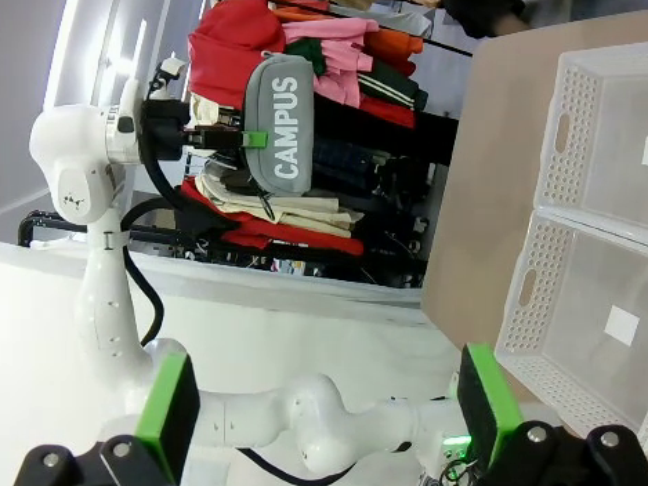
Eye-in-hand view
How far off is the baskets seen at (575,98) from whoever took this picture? 23.3 inches
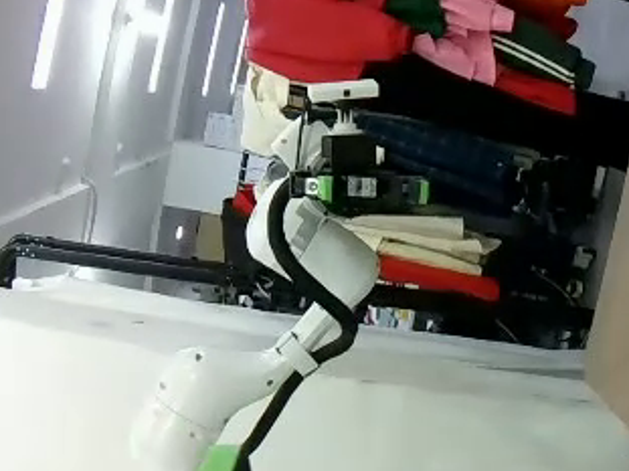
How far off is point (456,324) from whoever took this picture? 100.6 inches
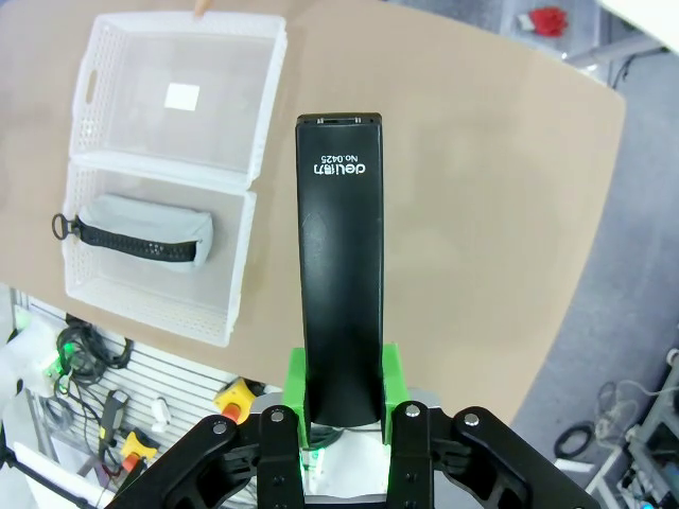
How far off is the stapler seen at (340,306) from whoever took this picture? 4.7 inches
